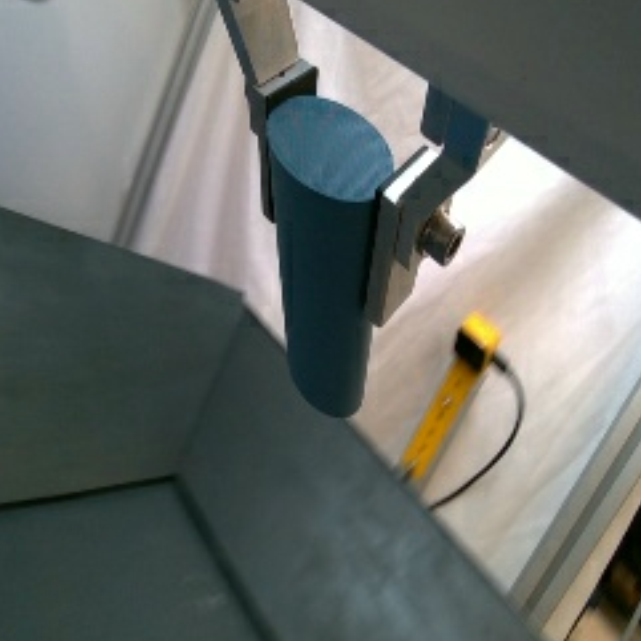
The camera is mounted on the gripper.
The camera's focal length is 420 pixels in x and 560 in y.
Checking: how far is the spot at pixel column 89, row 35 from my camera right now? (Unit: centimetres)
82.0

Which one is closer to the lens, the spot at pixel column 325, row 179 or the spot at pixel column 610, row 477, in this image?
spot at pixel column 325, row 179

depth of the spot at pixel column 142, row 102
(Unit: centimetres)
93.0

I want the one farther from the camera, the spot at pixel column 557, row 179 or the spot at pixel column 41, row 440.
spot at pixel column 557, row 179

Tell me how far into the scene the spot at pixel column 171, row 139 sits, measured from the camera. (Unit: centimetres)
94.0

